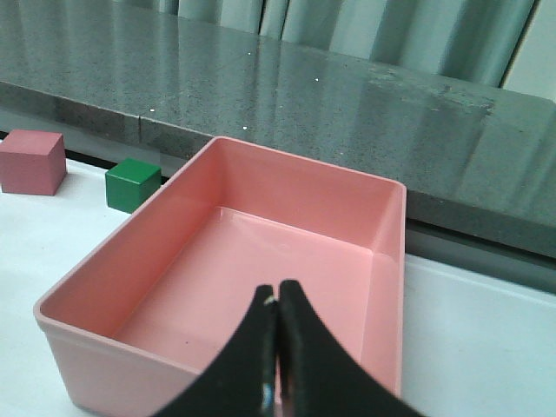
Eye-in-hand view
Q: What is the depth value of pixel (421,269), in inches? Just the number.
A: 21.1
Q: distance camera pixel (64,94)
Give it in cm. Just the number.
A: 57.6
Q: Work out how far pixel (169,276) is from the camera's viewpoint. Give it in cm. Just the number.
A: 44.9
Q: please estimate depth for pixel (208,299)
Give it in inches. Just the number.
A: 17.0
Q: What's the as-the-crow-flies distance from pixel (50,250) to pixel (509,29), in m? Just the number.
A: 1.016
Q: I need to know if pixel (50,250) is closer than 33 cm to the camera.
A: No
